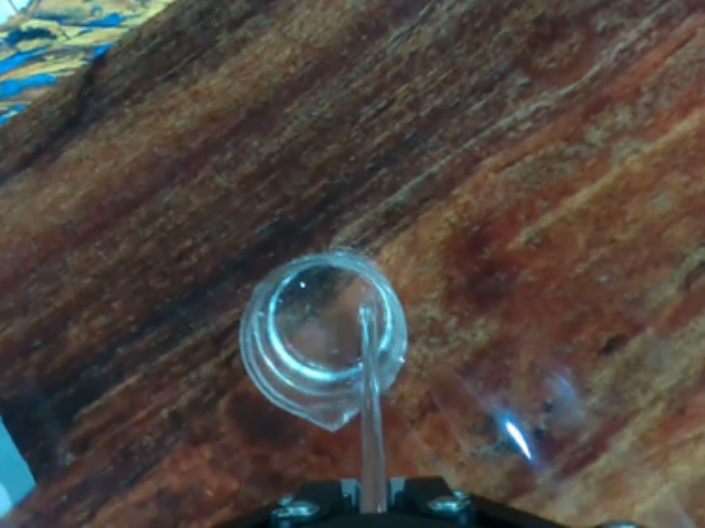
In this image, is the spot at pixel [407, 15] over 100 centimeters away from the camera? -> no
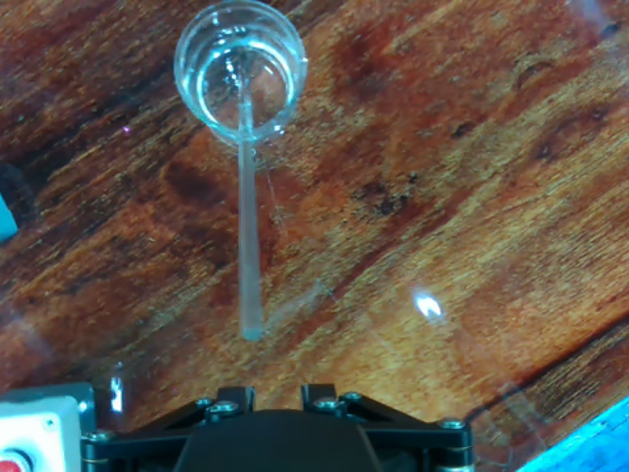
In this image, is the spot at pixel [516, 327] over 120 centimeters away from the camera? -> no
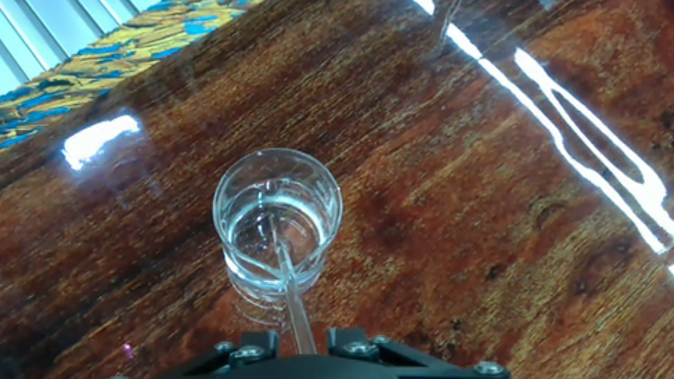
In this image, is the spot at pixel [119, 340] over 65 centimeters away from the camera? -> no
